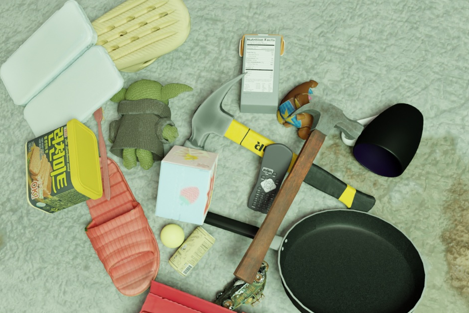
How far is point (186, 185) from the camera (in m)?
0.69
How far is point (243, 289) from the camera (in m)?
0.71
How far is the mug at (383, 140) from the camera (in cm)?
73.8
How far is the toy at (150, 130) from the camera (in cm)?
77.6
